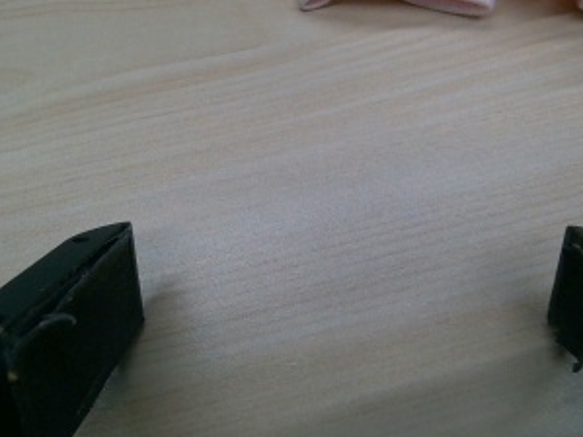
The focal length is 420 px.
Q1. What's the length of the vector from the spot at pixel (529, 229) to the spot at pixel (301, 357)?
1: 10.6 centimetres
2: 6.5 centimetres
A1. 2

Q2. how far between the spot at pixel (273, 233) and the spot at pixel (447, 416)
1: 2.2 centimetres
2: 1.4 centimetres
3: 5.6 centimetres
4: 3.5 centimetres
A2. 3

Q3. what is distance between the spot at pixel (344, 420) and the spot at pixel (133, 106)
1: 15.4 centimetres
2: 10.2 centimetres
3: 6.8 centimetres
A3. 2

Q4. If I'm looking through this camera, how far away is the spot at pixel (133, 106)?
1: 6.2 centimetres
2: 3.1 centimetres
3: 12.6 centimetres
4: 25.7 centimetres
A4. 3

